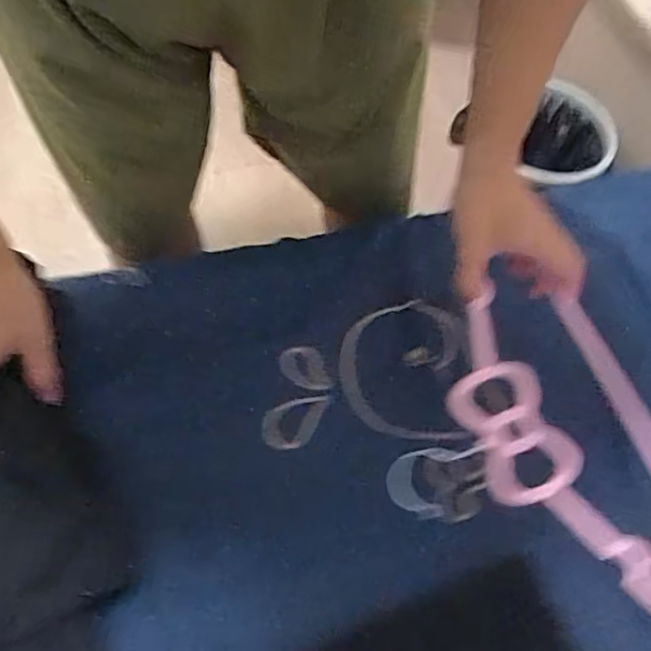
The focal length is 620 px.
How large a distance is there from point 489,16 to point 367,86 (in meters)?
0.169

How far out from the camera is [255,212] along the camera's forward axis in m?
1.301

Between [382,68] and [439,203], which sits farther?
[439,203]

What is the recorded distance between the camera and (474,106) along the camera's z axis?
466 mm

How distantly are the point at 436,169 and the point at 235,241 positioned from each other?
1.455 ft

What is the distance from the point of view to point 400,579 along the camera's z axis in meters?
0.494

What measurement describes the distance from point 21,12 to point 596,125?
2.613ft

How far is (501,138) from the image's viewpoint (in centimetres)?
45.5

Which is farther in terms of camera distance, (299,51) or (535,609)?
(299,51)

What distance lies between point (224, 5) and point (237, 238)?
80.7cm

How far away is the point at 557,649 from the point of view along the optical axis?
1.502 ft

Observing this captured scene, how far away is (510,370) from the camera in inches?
19.01

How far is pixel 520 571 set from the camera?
0.484 metres

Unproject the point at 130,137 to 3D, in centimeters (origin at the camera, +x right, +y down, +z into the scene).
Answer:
(-17.5, -17.1, 60.1)

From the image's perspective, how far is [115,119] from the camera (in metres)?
0.586

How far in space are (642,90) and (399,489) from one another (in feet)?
2.151

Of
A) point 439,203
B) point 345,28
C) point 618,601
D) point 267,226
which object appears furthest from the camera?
point 267,226

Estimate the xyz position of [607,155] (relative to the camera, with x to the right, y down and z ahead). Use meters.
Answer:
(0.438, -0.264, 0.939)

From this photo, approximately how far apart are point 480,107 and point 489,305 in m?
0.158

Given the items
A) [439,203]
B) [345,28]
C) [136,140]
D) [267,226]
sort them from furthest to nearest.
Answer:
[267,226] → [439,203] → [136,140] → [345,28]

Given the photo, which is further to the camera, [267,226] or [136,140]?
[267,226]

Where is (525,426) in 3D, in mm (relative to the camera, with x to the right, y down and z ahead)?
(158, 80, 475)

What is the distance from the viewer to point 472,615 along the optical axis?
0.477 m
